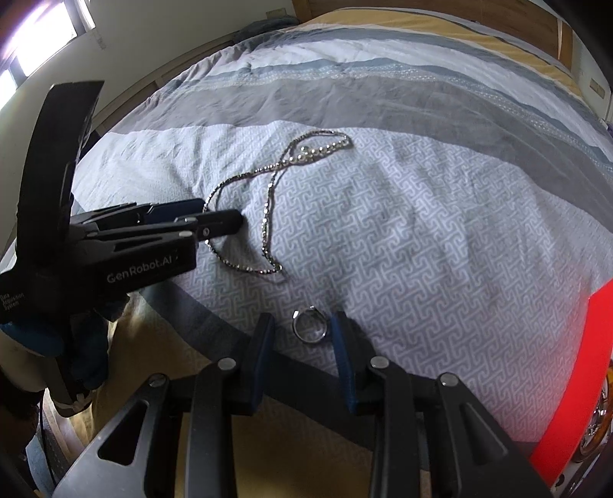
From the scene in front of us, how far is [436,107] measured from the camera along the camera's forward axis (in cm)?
17.1

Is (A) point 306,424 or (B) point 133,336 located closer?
(A) point 306,424

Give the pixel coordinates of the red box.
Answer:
(586, 383)

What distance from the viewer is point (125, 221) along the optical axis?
138mm

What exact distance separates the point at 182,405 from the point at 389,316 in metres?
0.09

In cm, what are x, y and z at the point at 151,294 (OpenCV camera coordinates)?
(-10.8, 2.6, 14.1)

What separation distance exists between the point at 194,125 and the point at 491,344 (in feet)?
1.25

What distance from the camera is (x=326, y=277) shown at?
114mm

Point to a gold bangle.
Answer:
(597,421)

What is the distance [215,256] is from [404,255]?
4.27 inches

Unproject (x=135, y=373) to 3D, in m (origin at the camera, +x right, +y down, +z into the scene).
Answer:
(-0.113, 0.078, 0.114)

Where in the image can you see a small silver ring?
[309, 326]

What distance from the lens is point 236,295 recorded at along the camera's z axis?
12.4cm

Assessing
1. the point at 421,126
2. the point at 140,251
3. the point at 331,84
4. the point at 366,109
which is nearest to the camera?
the point at 140,251

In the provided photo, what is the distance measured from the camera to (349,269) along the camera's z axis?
0.11 meters

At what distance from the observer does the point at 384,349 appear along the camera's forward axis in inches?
3.60

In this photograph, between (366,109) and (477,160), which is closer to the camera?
(477,160)

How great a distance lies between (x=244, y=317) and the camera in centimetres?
11.7

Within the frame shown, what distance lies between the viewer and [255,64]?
413mm

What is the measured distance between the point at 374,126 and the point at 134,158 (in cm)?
33.1
